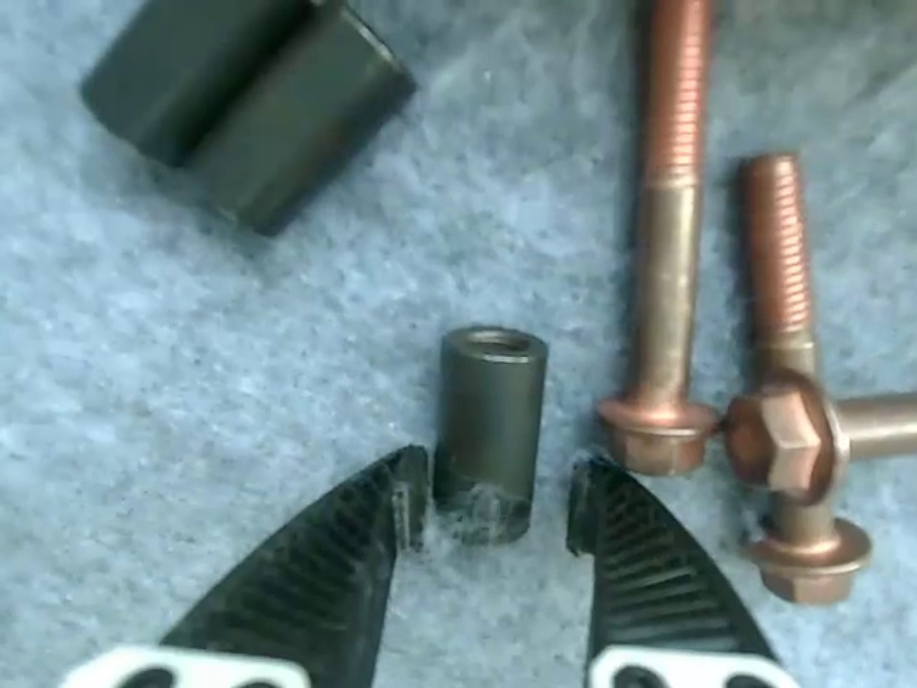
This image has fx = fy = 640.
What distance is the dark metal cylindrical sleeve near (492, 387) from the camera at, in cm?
10.9 centimeters.
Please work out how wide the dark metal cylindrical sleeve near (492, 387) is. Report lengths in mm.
18 millimeters.
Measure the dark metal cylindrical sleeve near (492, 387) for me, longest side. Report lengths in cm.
3.9 centimeters.
